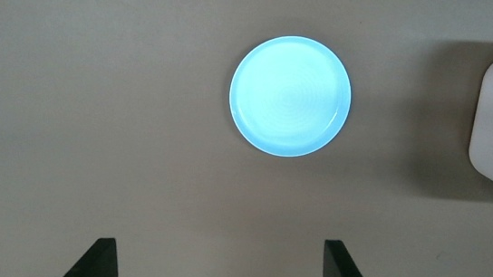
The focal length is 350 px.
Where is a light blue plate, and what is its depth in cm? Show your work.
Position in the image: (290, 91)
Edges: (247, 139), (333, 53)
Apparent span = sqrt((333 - 247)^2 + (139 - 53)^2) = 122 px
True span: about 18.5 cm
Depth = focal length * true span / apparent span = 350 * 18.5 / 122 = 53.1 cm
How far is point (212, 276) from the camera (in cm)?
61.9
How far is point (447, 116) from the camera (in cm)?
55.7
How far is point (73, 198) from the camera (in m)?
0.596
